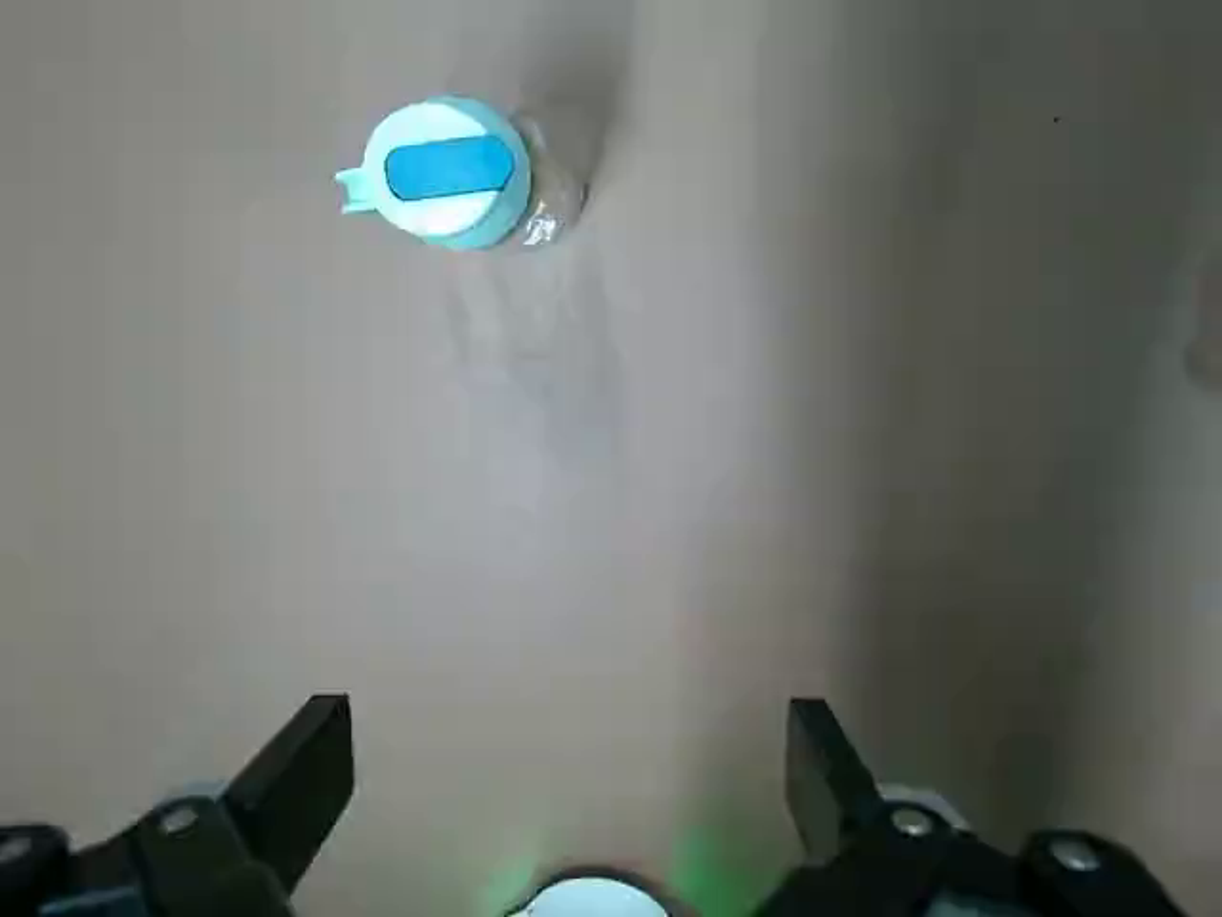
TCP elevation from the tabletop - 15.2 inches
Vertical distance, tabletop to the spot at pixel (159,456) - 0.0 inches
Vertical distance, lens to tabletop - 20.3 inches
